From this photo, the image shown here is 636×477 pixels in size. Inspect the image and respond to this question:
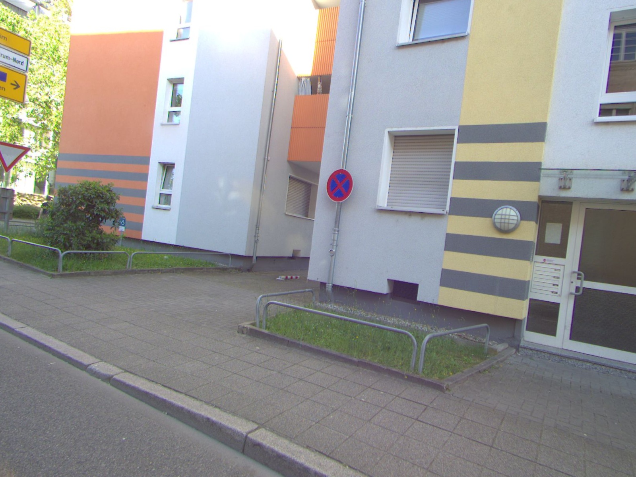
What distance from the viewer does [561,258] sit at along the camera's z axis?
18.5 ft

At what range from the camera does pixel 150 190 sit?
14116 mm

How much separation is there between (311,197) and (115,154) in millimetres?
7410

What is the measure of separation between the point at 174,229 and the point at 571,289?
1169cm

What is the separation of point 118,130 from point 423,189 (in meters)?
12.7

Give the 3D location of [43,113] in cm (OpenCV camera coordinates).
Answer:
(-2235, -984, 3387)

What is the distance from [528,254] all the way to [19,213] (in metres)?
36.6

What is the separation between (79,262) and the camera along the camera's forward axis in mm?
9078

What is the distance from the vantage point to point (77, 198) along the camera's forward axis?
9.34 meters

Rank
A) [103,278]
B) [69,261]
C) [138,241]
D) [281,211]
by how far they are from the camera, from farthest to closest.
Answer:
[138,241] > [281,211] > [69,261] > [103,278]

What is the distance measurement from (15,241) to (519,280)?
1276 centimetres

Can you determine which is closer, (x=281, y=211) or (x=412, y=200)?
(x=412, y=200)

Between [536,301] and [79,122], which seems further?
[79,122]

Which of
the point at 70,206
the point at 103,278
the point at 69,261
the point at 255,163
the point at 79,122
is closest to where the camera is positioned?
the point at 103,278

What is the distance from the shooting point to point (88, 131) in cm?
1591

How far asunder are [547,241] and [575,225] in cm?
42

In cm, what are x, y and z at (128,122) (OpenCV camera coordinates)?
(-684, -404, 1483)

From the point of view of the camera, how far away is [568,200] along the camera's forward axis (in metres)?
5.61

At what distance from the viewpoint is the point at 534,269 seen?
5.83m

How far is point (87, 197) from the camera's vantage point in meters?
9.31

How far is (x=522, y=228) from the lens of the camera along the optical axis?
5581mm

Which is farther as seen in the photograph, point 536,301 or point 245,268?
point 245,268

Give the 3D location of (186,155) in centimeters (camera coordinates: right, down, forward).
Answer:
(-432, -264, 1336)
